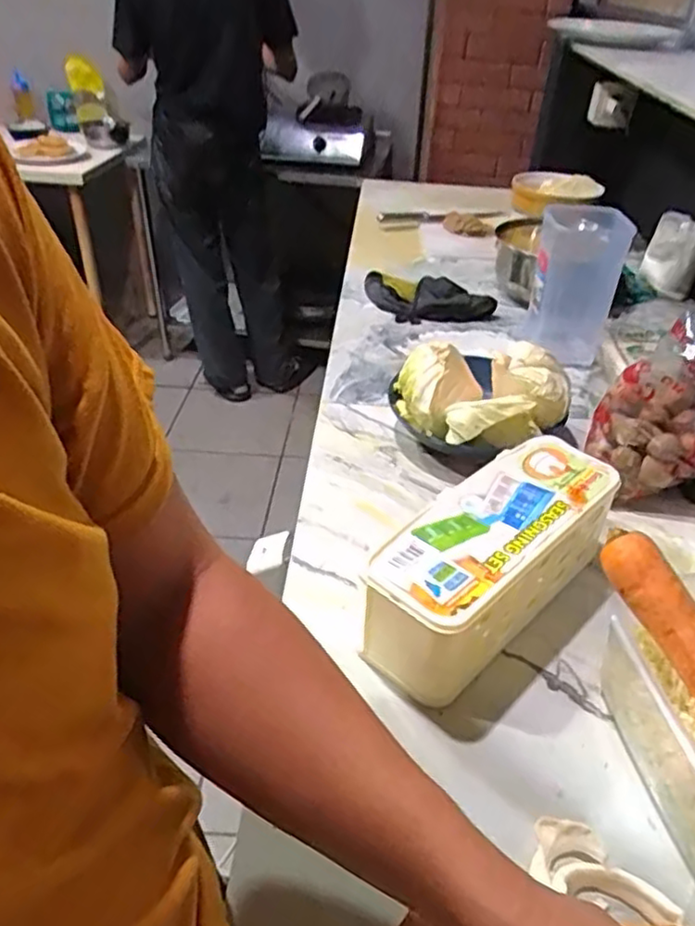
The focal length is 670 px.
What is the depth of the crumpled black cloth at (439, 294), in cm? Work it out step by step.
Opposite edges: (365, 294), (497, 304)
True size ≈ 20.0 cm
Size in the image = √((497 − 365)² + (304 − 294)²) = 132 px
Depth = focal length × true size / size in the image = 670 × 20.0 / 132 = 101.5 cm
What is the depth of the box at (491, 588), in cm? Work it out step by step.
Opposite edges: (587, 455), (373, 669)
True size ≈ 24.8 cm
Size in the image = √((587 − 373)² + (669 − 455)²) = 303 px
Depth = focal length × true size / size in the image = 670 × 24.8 / 303 = 54.8 cm
